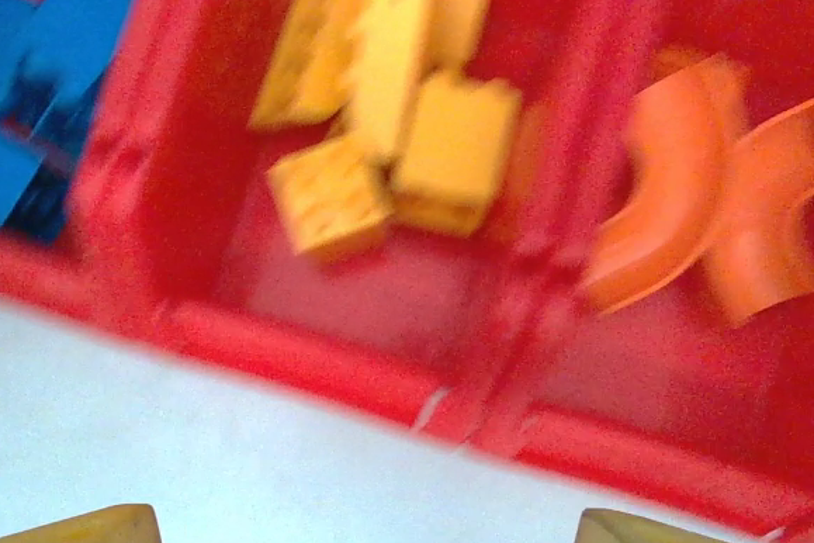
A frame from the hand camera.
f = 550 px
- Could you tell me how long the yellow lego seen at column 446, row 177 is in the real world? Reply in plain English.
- The longest visible dimension of the yellow lego seen at column 446, row 177 is 2.0 inches.
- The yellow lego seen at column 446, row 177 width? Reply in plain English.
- The span of the yellow lego seen at column 446, row 177 from edge to edge is 1.3 inches.
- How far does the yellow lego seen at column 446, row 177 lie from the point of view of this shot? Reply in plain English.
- Seen from the camera, the yellow lego seen at column 446, row 177 lies at a depth of 7.0 inches.
